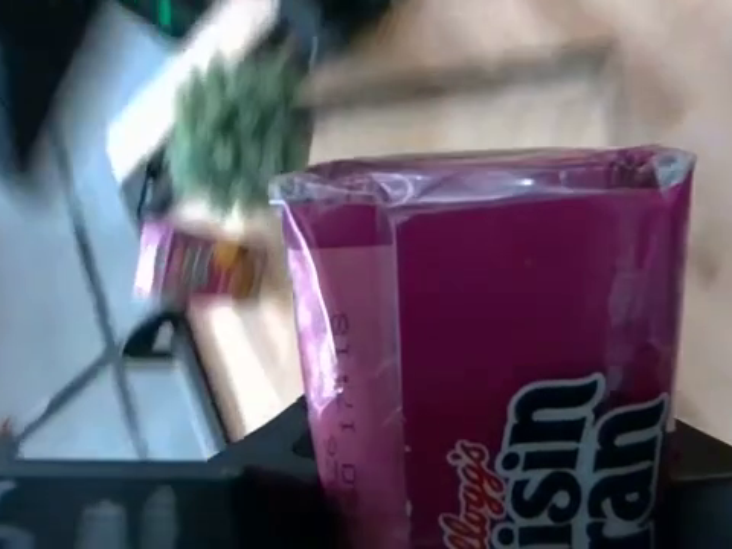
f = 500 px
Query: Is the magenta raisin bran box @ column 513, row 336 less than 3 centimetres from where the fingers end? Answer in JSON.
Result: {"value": false}
